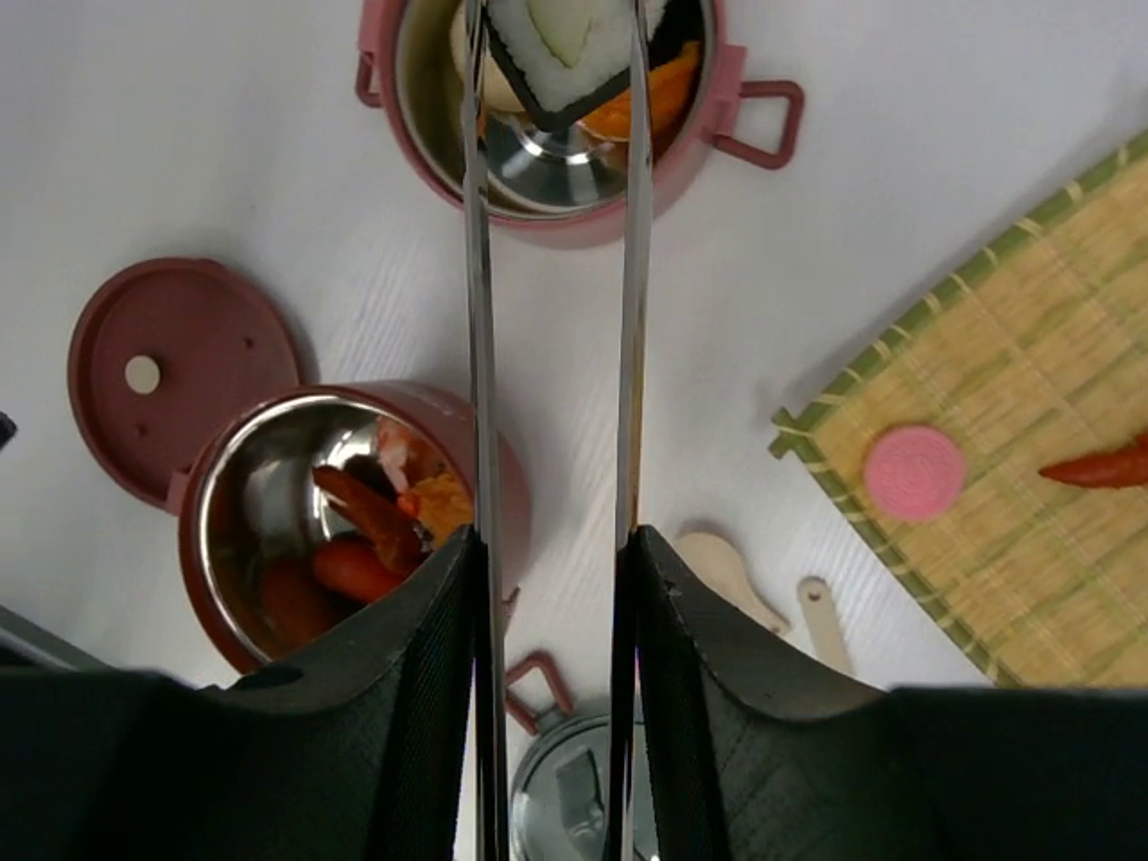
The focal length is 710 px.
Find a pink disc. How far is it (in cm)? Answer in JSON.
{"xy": [915, 467], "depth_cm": 32.1}
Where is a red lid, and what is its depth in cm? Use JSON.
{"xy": [182, 345], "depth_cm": 39.5}
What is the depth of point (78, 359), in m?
0.396
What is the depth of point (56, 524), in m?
0.433
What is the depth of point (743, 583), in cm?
35.2
